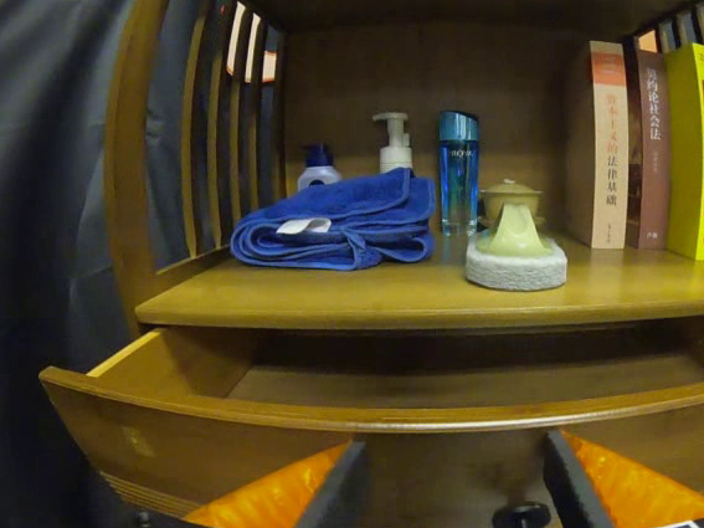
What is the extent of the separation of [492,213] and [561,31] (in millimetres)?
367

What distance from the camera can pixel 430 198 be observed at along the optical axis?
0.408 meters

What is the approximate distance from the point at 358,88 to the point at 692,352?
598mm

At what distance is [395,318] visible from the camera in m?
0.245

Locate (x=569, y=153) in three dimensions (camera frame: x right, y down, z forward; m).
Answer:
(0.294, -0.185, 0.491)

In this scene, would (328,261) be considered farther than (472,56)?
No

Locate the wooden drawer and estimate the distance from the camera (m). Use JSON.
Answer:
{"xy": [461, 430], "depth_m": 0.140}

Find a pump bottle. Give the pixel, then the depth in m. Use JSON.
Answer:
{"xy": [394, 144], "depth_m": 0.532}

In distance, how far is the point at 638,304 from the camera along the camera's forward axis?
0.701 ft

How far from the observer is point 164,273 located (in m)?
0.329

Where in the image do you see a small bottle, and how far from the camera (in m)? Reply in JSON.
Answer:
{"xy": [317, 167], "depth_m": 0.551}

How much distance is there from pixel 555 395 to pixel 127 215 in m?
0.397

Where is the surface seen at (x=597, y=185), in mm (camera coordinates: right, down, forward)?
(256, -101, 369)

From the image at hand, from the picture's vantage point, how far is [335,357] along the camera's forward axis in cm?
43.5

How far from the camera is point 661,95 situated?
322mm

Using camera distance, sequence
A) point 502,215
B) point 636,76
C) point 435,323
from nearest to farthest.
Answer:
point 435,323 < point 502,215 < point 636,76

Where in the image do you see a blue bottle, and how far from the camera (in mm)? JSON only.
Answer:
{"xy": [457, 169], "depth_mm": 503}

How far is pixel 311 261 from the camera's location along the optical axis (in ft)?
1.203

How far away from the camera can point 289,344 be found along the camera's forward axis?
47.2 cm

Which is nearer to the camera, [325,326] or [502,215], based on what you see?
[325,326]

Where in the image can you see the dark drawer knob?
(527, 523)

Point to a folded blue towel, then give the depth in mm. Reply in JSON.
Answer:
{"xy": [339, 221], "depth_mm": 368}

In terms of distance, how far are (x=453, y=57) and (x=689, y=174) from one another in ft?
1.244
